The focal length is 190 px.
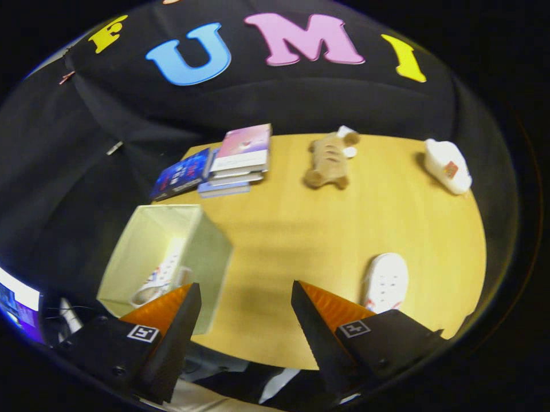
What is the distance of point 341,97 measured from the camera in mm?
566

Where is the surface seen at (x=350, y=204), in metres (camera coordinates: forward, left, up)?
(0.439, -0.188, 0.005)

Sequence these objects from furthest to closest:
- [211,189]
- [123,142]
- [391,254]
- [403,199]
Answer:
[123,142], [211,189], [403,199], [391,254]

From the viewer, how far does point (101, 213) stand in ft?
2.153

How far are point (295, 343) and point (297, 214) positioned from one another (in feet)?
1.090

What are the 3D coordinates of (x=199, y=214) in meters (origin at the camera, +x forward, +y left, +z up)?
(0.302, 0.128, -0.017)

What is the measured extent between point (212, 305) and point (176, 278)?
0.152 m

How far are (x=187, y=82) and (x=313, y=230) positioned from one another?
80.1 centimetres

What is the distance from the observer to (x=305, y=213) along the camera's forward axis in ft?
1.485

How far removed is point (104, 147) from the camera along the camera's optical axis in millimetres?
666

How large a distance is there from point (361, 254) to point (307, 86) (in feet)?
2.127

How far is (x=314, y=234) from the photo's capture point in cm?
41.0

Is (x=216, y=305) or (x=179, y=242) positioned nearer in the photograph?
(x=216, y=305)

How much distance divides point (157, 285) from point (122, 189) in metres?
0.799

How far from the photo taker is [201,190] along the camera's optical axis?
0.544 metres

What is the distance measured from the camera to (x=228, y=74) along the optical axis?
1.750 feet

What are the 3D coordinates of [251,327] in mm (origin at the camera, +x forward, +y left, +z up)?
(296, 36, -274)

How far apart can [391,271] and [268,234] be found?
287mm

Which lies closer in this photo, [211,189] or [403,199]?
[403,199]

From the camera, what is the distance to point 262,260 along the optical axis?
0.394 meters

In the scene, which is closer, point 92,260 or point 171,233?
point 171,233

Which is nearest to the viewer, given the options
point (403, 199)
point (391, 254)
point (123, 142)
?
point (391, 254)

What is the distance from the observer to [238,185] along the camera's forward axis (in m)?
0.524
